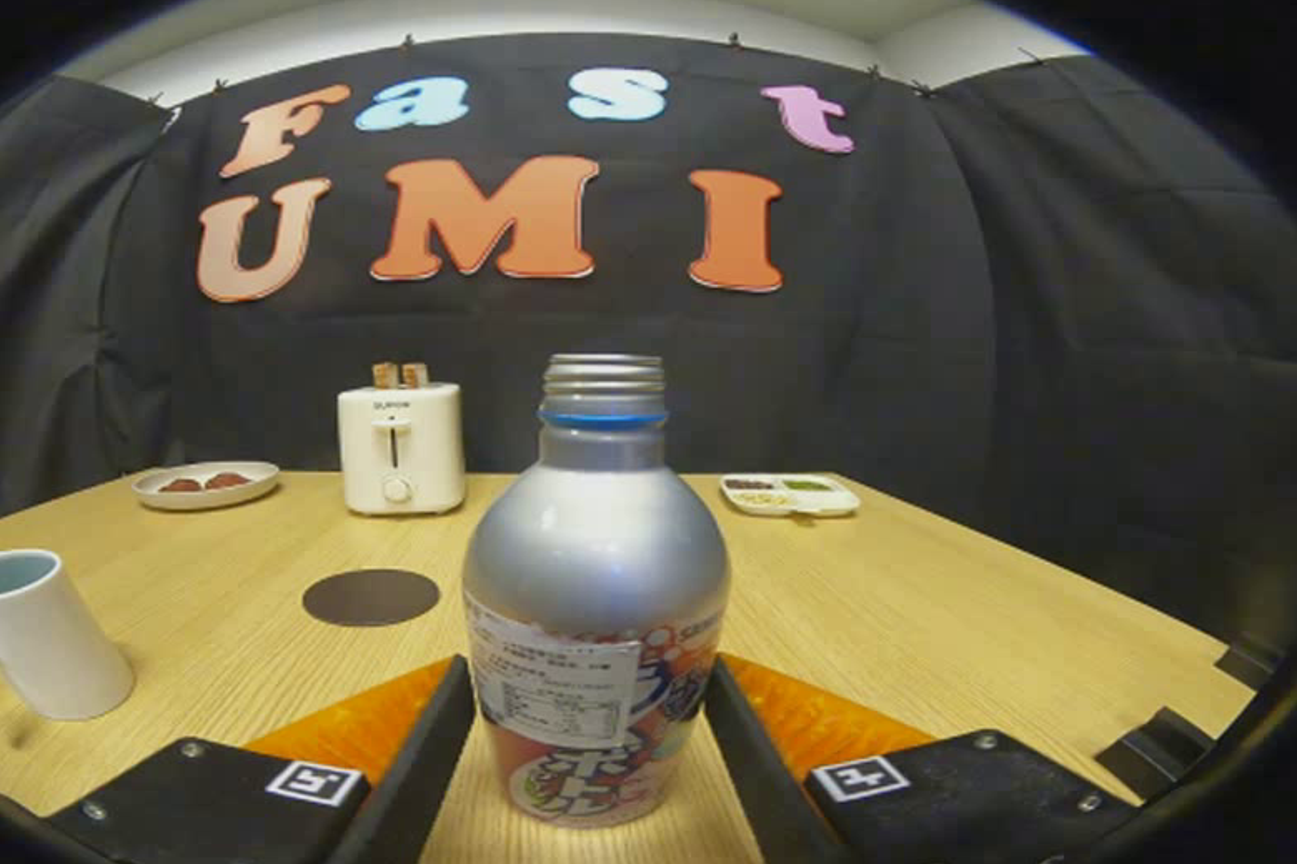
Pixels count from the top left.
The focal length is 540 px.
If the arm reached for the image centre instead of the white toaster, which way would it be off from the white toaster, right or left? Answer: right
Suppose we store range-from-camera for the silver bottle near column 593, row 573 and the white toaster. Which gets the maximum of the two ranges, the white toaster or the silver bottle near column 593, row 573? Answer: the white toaster
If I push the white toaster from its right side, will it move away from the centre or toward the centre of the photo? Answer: away from the centre
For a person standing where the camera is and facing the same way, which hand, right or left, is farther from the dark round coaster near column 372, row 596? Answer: right
